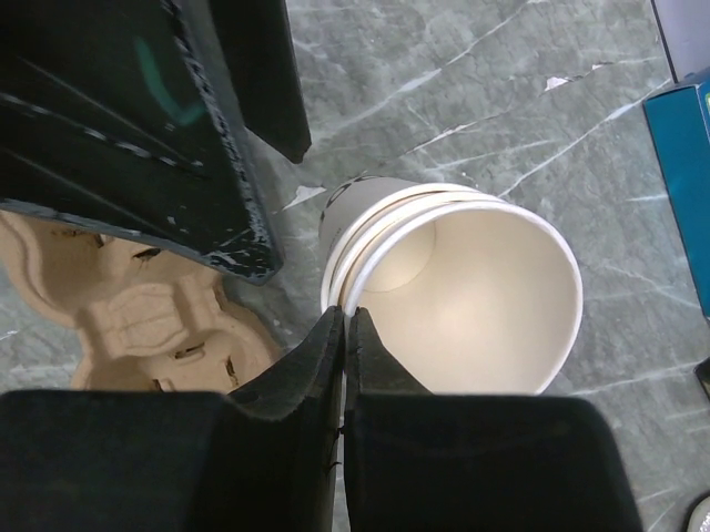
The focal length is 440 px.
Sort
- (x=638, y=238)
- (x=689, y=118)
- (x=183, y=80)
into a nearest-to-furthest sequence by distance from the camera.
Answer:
(x=183, y=80), (x=689, y=118), (x=638, y=238)

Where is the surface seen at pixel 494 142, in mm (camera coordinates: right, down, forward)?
(93, -87, 311)

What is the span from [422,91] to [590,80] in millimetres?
128

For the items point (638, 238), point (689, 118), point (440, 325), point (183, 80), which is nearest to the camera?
point (183, 80)

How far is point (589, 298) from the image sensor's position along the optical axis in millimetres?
341

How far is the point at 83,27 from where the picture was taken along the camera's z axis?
0.249 ft

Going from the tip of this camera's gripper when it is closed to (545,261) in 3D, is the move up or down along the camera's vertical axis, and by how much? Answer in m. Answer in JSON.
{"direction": "up", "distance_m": 0.019}

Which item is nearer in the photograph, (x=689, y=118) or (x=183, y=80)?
(x=183, y=80)

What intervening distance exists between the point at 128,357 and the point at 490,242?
199 mm

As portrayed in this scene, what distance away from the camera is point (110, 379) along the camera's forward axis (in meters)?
0.234

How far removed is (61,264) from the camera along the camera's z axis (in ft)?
0.734

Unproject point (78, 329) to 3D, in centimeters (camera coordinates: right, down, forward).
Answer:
(-14.4, 3.3, 21.8)

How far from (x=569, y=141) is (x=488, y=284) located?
0.621 feet

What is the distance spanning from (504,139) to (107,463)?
0.322 m

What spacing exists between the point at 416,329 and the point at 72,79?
16.0cm

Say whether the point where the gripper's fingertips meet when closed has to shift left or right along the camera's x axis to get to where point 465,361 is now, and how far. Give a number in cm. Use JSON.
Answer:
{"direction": "right", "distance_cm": 4.8}

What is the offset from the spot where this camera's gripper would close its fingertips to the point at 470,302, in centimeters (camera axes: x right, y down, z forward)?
(5.4, -0.1, 5.0)

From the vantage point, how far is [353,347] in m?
0.107

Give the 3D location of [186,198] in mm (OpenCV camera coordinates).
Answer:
(-41, -15, 101)

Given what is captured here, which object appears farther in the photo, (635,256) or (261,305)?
(635,256)

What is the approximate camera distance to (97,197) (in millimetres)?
98

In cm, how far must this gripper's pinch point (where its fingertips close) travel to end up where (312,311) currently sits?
16.1

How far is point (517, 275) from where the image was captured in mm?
175

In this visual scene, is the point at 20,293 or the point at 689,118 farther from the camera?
the point at 689,118

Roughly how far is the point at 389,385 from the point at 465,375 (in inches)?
4.16

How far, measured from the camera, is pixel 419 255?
0.228 m

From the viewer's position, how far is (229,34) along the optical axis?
0.157 m
